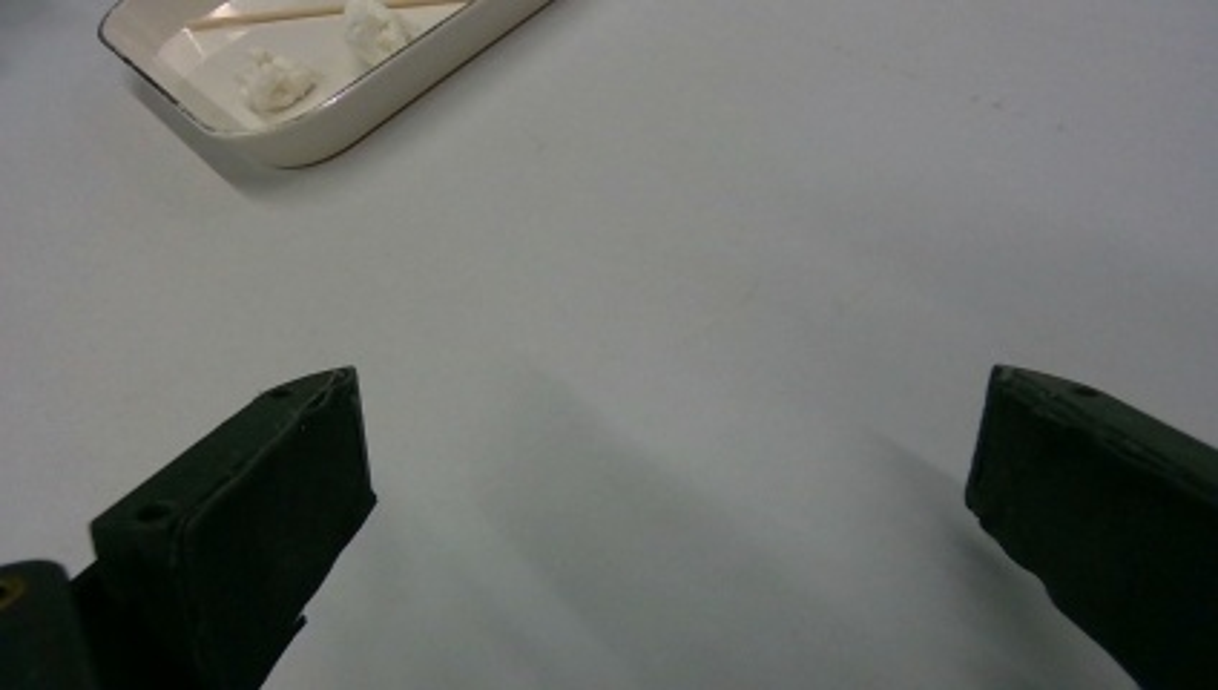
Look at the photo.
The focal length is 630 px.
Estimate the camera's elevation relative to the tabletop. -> 10.9 cm
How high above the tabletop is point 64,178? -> 0.0 cm
